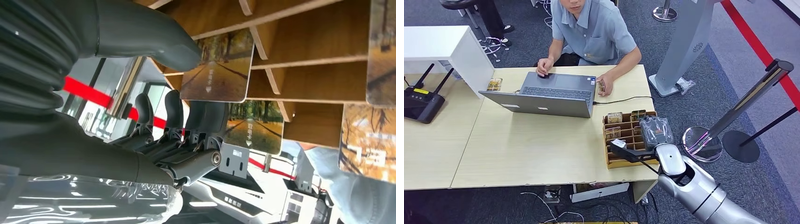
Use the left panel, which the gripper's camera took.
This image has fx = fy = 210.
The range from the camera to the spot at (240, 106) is 9 in.
